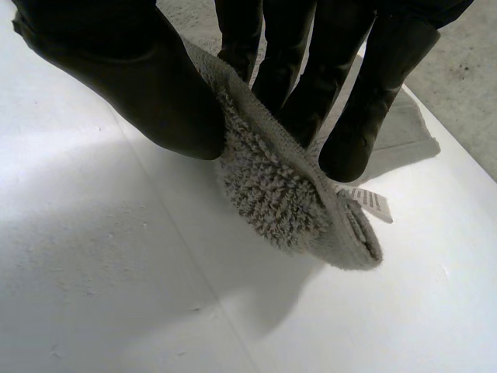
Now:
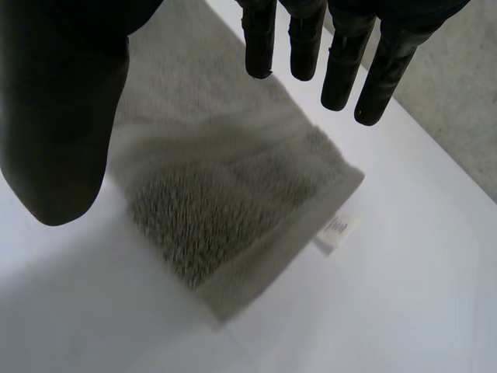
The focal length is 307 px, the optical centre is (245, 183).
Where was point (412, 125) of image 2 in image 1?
[484, 176]
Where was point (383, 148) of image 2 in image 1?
[460, 202]
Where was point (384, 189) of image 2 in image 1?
[469, 255]
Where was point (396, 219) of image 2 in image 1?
[488, 295]
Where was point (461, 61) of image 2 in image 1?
out of view
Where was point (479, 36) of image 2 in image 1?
out of view
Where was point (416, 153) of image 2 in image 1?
[493, 210]
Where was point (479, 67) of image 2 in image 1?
out of view
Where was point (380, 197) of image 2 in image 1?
[467, 265]
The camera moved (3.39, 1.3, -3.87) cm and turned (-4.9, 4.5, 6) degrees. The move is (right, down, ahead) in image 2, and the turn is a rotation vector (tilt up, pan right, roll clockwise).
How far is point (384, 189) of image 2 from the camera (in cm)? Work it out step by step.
Match in image 1: (469, 255)
Lens distortion: small
Without the rotation = (469, 255) rotated by (4.9, -4.5, -6) degrees = (436, 204)
Parallax in x = 436 - 384 = 52 px
Pixels from centre = 436 - 245 = 191 px
Depth = (focal length * move right - pixels from centre * move ahead) / parallax = (307 * 3.39 - 191 * (-3.87)) / 52 = (1040.73 - (-739.17)) / 52 = 1779.9 / 52 = 34.2 cm
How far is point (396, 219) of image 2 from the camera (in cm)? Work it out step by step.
Match in image 1: (488, 295)
Lens distortion: small
Without the rotation = (488, 295) rotated by (4.9, -4.5, -6) degrees = (454, 238)
Parallax in x = 454 - 396 = 58 px
Pixels from centre = 454 - 245 = 209 px
Depth = (focal length * move right - pixels from centre * move ahead) / parallax = (307 * 3.39 - 209 * (-3.87)) / 58 = (1040.73 - (-808.83)) / 58 = 1849.56 / 58 = 31.9 cm
